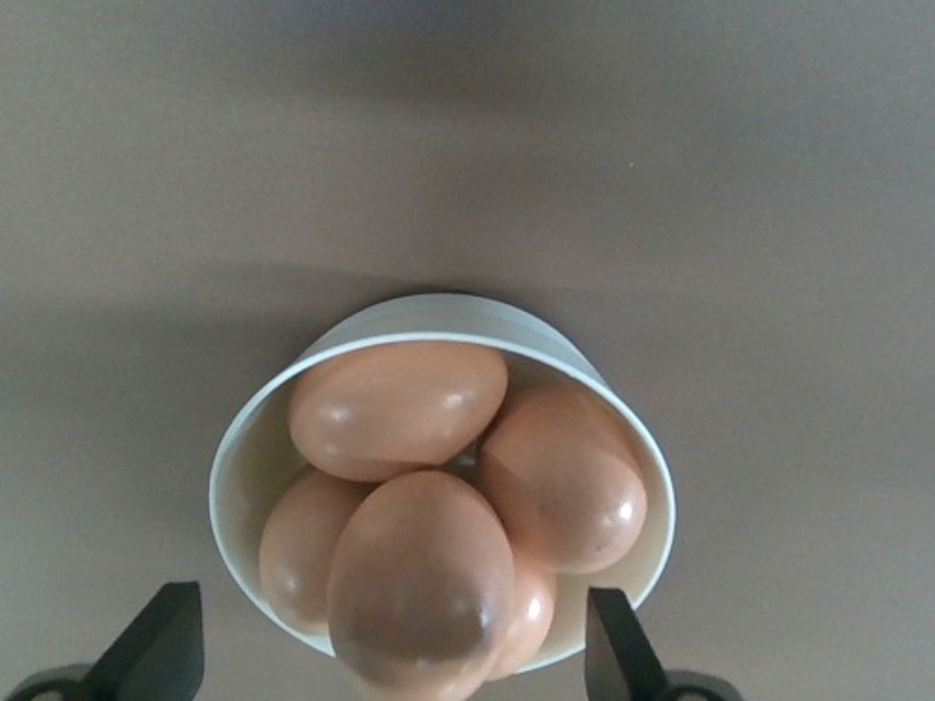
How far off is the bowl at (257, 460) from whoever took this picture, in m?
0.198

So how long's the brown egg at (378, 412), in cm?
5.6

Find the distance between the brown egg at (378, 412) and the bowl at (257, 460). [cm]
4.3

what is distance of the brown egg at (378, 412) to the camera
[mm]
177

